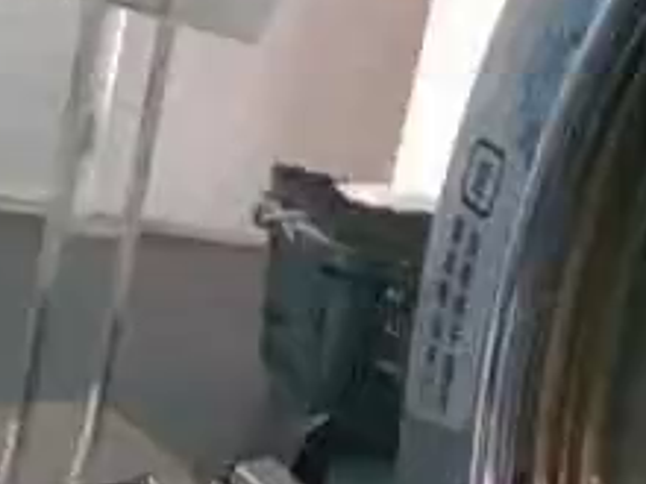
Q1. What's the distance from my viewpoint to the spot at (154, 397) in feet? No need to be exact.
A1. About 6 ft

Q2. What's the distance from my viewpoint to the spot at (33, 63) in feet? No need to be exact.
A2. About 10 ft

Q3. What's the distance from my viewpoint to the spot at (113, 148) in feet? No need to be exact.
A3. About 11 ft

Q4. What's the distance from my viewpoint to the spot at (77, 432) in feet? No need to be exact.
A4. About 5 ft

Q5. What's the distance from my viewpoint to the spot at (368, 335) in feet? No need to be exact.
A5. About 5 ft

